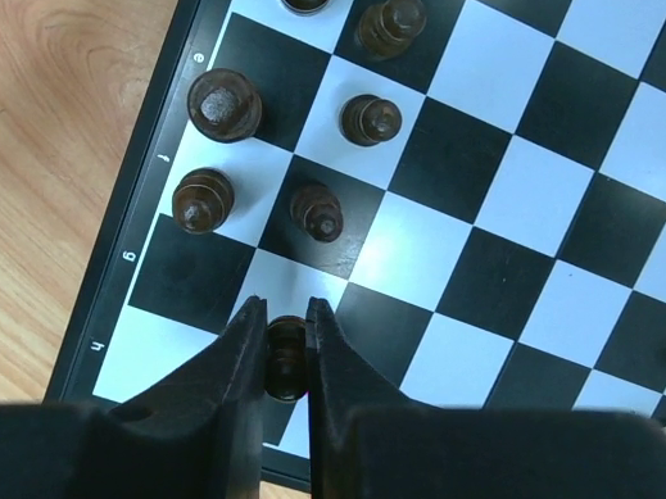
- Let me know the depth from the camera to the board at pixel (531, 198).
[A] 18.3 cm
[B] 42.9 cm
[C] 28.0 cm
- [A] 18.3 cm
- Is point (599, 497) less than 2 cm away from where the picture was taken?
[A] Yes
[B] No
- [B] No
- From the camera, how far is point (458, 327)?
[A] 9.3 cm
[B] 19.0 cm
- [B] 19.0 cm
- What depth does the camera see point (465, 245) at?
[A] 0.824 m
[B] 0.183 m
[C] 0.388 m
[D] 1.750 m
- [B] 0.183 m
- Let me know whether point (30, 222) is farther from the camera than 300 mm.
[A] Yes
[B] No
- [B] No
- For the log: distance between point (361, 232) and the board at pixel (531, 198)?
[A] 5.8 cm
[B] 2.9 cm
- [A] 5.8 cm
